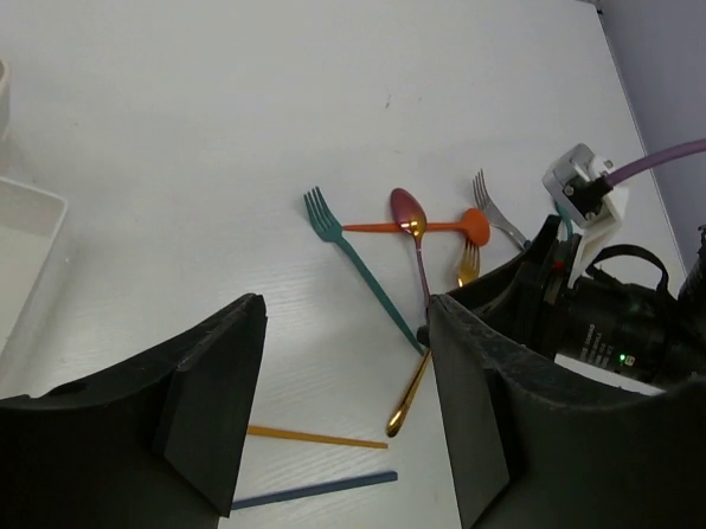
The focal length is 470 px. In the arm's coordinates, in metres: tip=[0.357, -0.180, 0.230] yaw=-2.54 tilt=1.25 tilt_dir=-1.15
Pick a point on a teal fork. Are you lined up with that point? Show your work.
Teal fork: at (325, 221)
Where the gripper would land if it went straight down: (211, 357)
Gap right in the image ≈ 0.083 m
Gap up in the image ≈ 0.118 m
Image right, in the arm's axes = (cos(yaw), sin(yaw)) = (cos(-2.54), sin(-2.54)) = (-0.824, -0.566)
Image up, in the arm's axes = (-sin(yaw), cos(yaw)) = (0.566, -0.824)
Move = gap right × image right + gap up × image up = 0.083 × (-0.824, -0.566) + 0.118 × (0.566, -0.824) = (-0.002, -0.144) m
Target = tip + move = (0.357, -0.180) + (-0.002, -0.144) = (0.355, -0.324) m
Distance to move = √((-0.002)² + (-0.144)²) = 0.144 m
Lined up (within 0.02 m)? 0.144 ≥ 0.02, so no
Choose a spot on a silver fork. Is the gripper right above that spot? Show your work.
Silver fork: at (498, 220)
Where the gripper would land if it went straight down: (211, 357)
Gap right in the image ≈ 0.286 m
Gap up in the image ≈ 0.155 m
Image right, in the arm's axes = (cos(yaw), sin(yaw)) = (cos(-2.54), sin(-2.54)) = (-0.824, -0.566)
Image up, in the arm's axes = (-sin(yaw), cos(yaw)) = (0.566, -0.824)
Move = gap right × image right + gap up × image up = 0.286 × (-0.824, -0.566) + 0.155 × (0.566, -0.824) = (-0.148, -0.290) m
Target = tip + move = (0.357, -0.180) + (-0.148, -0.290) = (0.209, -0.470) m
Distance to move = √((-0.148)² + (-0.290)²) = 0.326 m
Lined up (within 0.02 m)? 0.326 ≥ 0.02, so no
